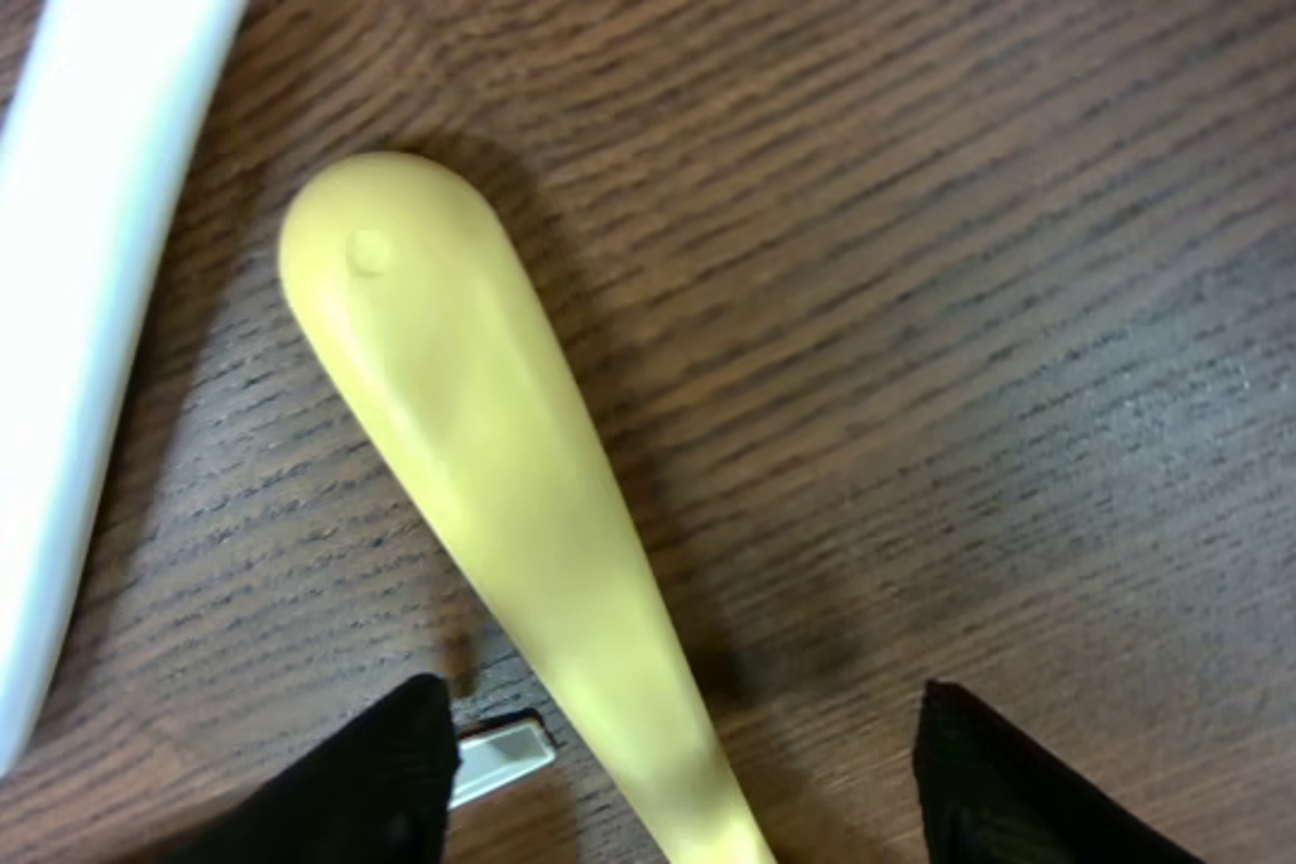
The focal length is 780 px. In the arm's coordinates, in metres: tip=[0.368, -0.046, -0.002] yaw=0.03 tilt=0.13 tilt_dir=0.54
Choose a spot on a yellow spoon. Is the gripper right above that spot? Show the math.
Yellow spoon: at (411, 298)
Spot straight below the gripper: (681, 710)
Gap right in the picture ≈ -0.025 m
Gap up in the picture ≈ 0.052 m
Picture right, in the arm's axes = (cos(yaw), sin(yaw)) = (cos(0.03), sin(0.03)) = (1.000, 0.030)
Picture up, in the arm's axes = (-sin(yaw), cos(yaw)) = (-0.030, 1.000)
Move = gap right × picture right + gap up × picture up = -0.025 × (1.000, 0.030) + 0.052 × (-0.030, 1.000) = (-0.027, 0.051) m
Target = tip + move = (0.368, -0.046) + (-0.027, 0.051) = (0.341, 0.005) m
Length of the move = √((-0.027)² + 0.051²) = 0.058 m
Lined up (within 0.02 m)? 0.058 ≥ 0.02, so no
